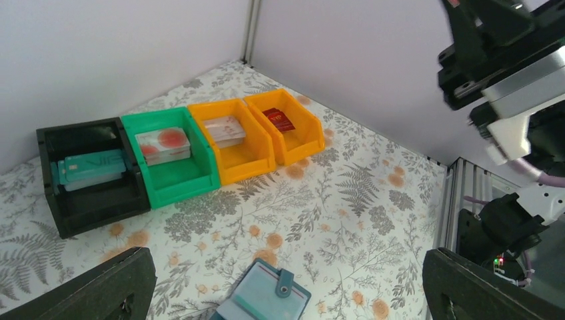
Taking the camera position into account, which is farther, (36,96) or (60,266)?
(36,96)

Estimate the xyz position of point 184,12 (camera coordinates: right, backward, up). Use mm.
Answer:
(-222, -639, 328)

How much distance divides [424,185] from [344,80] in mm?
370

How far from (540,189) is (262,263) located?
0.467 m

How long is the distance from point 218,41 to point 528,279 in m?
0.902

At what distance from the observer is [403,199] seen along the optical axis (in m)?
0.654

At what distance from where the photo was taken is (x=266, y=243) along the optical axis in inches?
19.65

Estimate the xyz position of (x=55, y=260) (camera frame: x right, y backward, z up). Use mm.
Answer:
(-323, -403, -143)

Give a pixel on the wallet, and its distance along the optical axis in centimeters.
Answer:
(263,300), 41.9 centimeters

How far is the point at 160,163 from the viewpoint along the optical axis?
554 mm

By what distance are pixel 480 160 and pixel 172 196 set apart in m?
0.801

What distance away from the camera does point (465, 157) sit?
2.655 feet

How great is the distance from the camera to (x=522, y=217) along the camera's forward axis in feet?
1.582

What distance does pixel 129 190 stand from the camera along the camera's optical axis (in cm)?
50.3

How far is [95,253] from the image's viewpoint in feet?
1.385

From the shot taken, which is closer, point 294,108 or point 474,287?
point 474,287

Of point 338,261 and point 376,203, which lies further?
point 376,203

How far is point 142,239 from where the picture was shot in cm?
45.2
